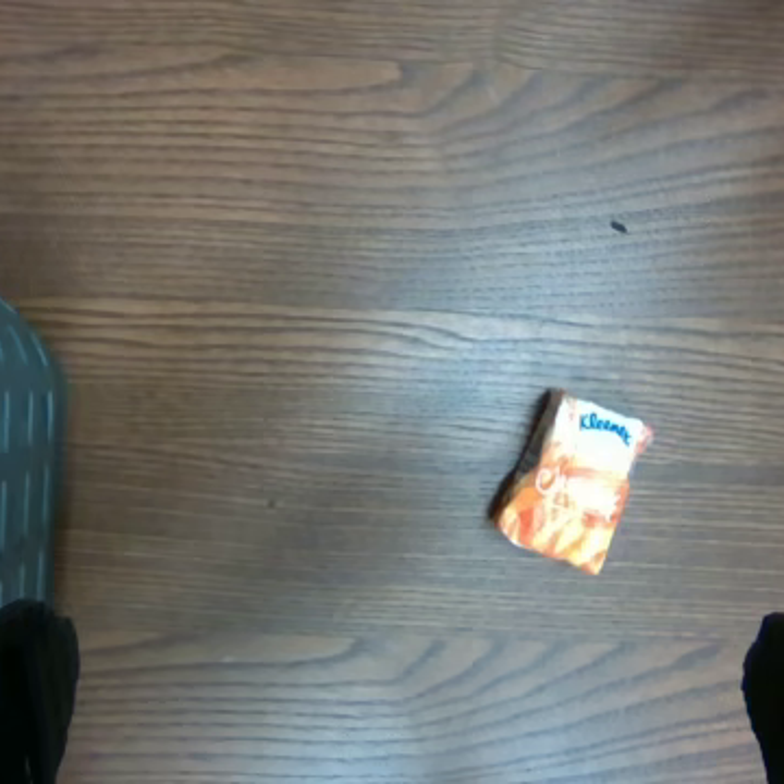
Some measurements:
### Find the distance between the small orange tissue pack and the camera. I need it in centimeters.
32.4cm

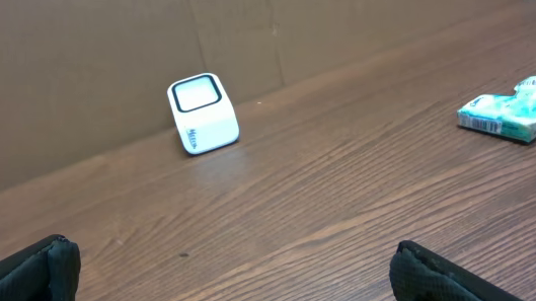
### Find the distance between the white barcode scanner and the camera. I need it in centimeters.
51.4cm

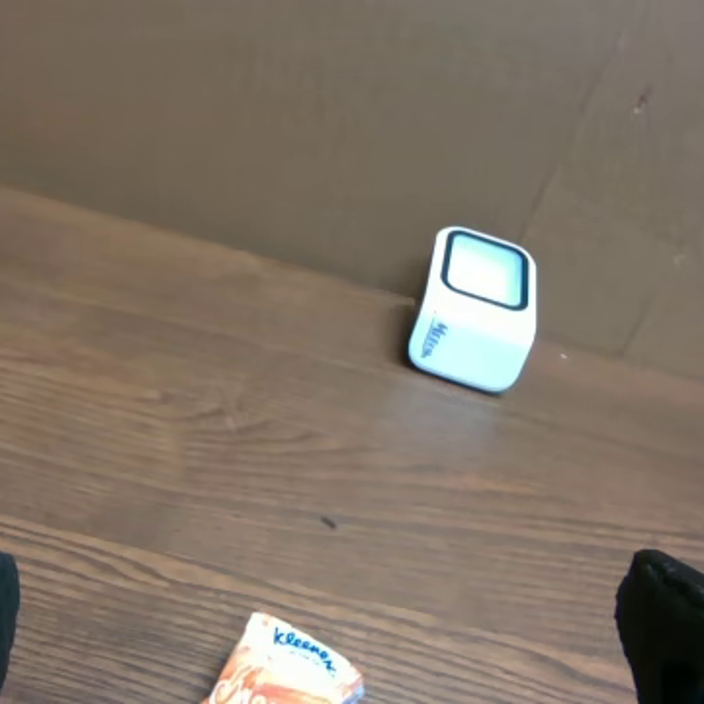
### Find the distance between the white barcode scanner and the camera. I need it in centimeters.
48.4cm

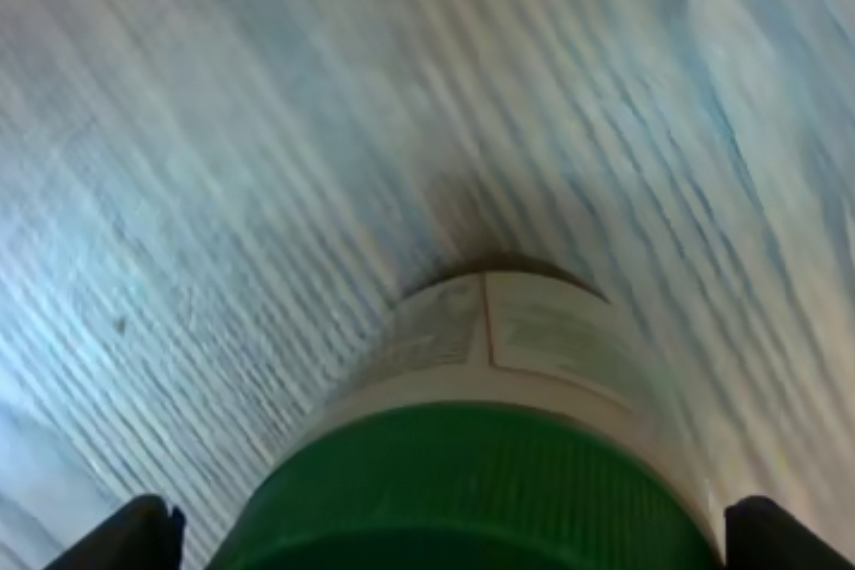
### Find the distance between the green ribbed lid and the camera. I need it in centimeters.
6.9cm

